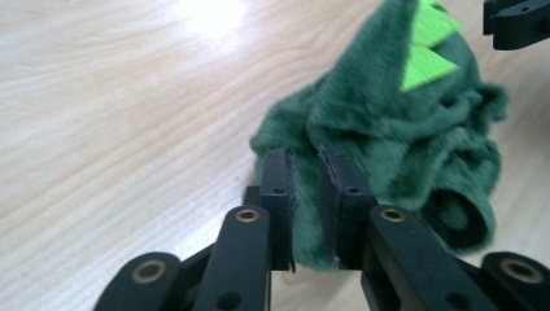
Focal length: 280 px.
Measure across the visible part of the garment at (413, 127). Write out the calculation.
Physical size: about 15.2 cm
Edge pixels: (252, 147), (505, 117)
Size in the image = sqrt((505 - 252)^2 + (147 - 117)^2) = 255 px
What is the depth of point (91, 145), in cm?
18.4
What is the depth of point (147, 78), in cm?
21.2
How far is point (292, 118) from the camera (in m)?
0.15
